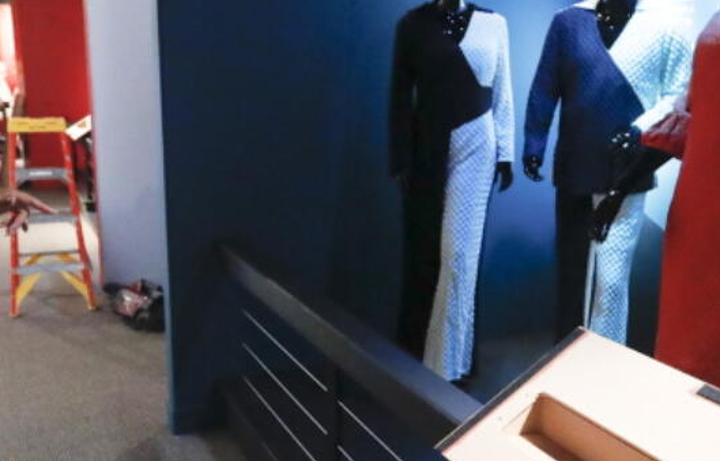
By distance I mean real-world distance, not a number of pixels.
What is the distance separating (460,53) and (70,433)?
2.05 metres

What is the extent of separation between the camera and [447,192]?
10.8 ft

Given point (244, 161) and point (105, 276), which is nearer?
point (244, 161)

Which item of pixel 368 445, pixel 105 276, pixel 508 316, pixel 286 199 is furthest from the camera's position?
pixel 105 276

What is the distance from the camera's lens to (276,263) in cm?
313

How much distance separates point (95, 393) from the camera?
3623 millimetres

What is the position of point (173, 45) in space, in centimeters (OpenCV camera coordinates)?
(-63, -61, 299)

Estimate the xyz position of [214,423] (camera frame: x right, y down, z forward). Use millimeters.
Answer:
(-576, 766, 3301)

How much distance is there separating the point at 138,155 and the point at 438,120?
2.23 m

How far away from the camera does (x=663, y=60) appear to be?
10.1 feet

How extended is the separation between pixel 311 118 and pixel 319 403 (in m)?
1.06

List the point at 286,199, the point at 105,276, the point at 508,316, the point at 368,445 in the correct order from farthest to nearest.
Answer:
the point at 105,276
the point at 508,316
the point at 286,199
the point at 368,445

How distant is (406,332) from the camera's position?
3454mm

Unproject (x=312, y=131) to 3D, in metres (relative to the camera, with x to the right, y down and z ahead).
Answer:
(-0.18, -0.36, 3.30)

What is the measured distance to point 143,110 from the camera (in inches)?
191

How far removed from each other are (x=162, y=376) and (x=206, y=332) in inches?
30.1

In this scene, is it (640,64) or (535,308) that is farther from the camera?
(535,308)

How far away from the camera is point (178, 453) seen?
3073 millimetres

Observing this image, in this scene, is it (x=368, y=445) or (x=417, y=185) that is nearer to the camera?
(x=368, y=445)

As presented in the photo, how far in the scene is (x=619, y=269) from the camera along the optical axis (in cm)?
313

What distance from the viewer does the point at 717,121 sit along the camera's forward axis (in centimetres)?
252

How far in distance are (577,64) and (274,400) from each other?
5.35ft

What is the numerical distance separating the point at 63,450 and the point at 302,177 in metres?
1.36
